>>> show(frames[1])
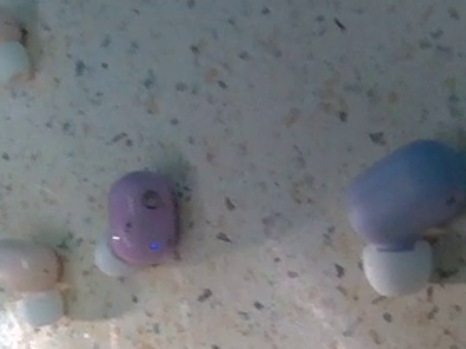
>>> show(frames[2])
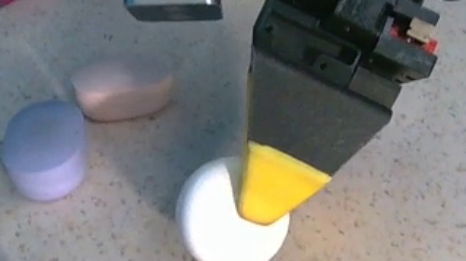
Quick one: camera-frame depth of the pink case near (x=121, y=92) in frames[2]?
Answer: 32.4 centimeters
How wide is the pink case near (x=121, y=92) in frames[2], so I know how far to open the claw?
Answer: 3.8 centimeters
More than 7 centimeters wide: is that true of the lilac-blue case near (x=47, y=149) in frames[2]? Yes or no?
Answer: no
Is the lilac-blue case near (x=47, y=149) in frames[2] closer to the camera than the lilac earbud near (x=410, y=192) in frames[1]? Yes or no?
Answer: no
